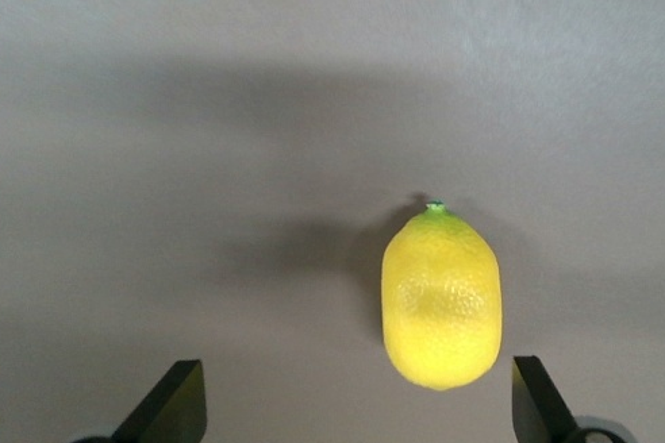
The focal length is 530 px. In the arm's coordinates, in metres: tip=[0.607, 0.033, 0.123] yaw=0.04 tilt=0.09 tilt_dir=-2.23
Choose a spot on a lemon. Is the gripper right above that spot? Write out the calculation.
Lemon: at (439, 269)
Going straight down, the gripper lands at: (379, 269)
Offset right in the picture ≈ 0.028 m
Offset up in the picture ≈ 0.005 m
Picture right, in the arm's axes = (cos(yaw), sin(yaw)) = (cos(0.04), sin(0.04)) = (0.999, 0.040)
Picture up, in the arm's axes = (-sin(yaw), cos(yaw)) = (-0.040, 0.999)
Move = offset right · picture right + offset up · picture up = 0.028 · (0.999, 0.040) + 0.005 · (-0.040, 0.999) = (0.028, 0.006) m
Goal = tip + move = (0.607, 0.033) + (0.028, 0.006) = (0.635, 0.039) m
Distance to move = √(0.028² + 0.006²) = 0.029 m
Lined up (within 0.02 m)? 0.029 ≥ 0.02, so no
